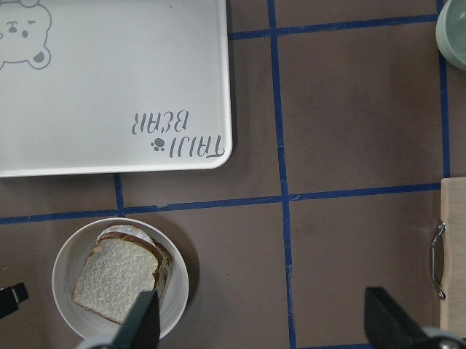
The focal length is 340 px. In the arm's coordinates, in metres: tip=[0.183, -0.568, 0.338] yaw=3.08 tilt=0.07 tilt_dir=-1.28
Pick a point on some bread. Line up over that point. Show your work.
Bread: pixel (125, 265)
Where the gripper would land: (249, 207)
Error right in the image ~ -0.173 m
Error up in the image ~ -0.074 m
Image right, in the arm's axes = (cos(yaw), sin(yaw)) = (cos(3.08), sin(3.08)) = (-0.998, 0.062)
Image up, in the arm's axes = (-sin(yaw), cos(yaw)) = (-0.062, -0.998)
Move = error right * image right + error up * image up = -0.173 * (-0.998, 0.062) + (-0.074) * (-0.062, -0.998) = (0.177, 0.063) m
Target = tip + move = (0.183, -0.568) + (0.177, 0.063) = (0.360, -0.505) m
Distance to move = sqrt(0.177**2 + 0.063**2) = 0.188 m
Lined up to begin with (within 0.02 m)? 0.188 >= 0.02, so no
